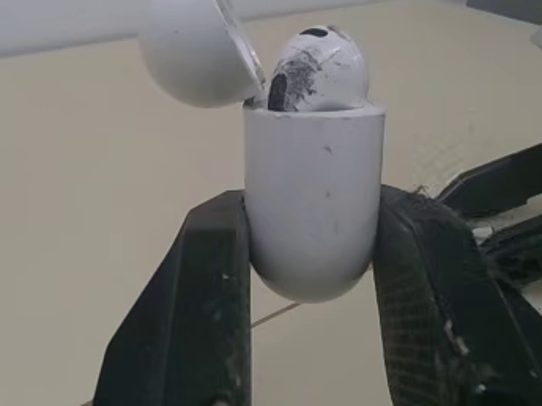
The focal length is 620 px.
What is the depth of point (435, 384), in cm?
6.5
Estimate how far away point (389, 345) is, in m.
0.079
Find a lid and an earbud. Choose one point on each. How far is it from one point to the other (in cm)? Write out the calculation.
Lid: pixel (200, 57), depth: about 8.3 cm
Earbud: pixel (322, 76), depth: about 8.3 cm
Difference in the image plane: about 1.6 cm
Depth difference = 8.3 - 8.3 = 0.0 cm
Distance = sqrt(difference in the image plane^2 + depth difference^2) = sqrt(1.6^2 + 0.0^2) = 1.6 cm
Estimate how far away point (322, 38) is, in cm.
8.5
